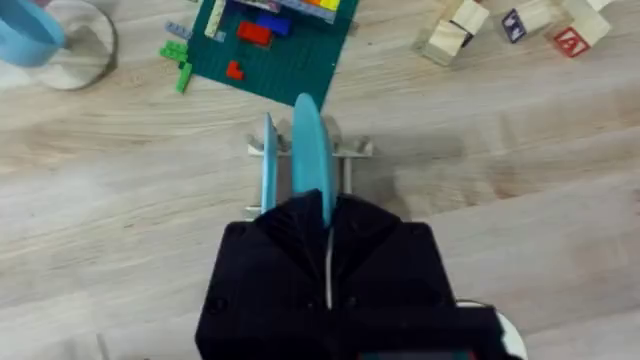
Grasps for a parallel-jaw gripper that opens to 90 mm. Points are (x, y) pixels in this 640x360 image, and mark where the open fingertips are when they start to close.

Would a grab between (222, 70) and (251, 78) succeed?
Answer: Yes

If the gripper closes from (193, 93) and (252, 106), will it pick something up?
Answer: No

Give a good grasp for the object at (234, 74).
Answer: [[219, 83], [250, 63]]

